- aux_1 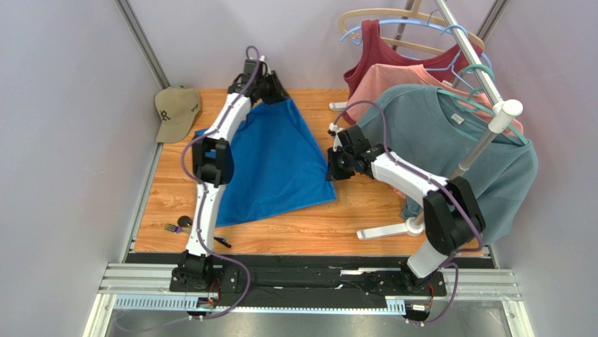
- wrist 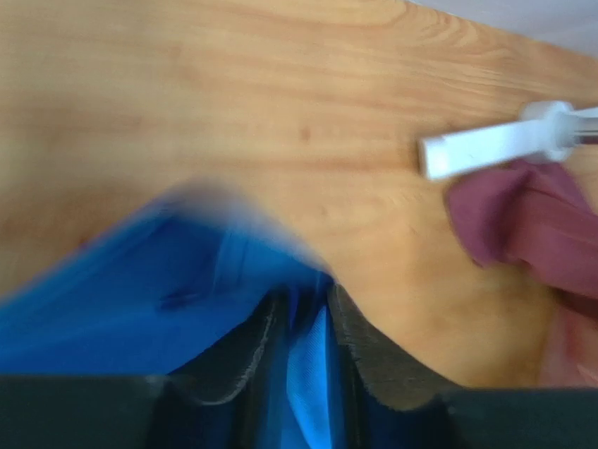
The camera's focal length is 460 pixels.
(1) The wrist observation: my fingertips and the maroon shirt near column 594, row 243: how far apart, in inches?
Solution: 9.8
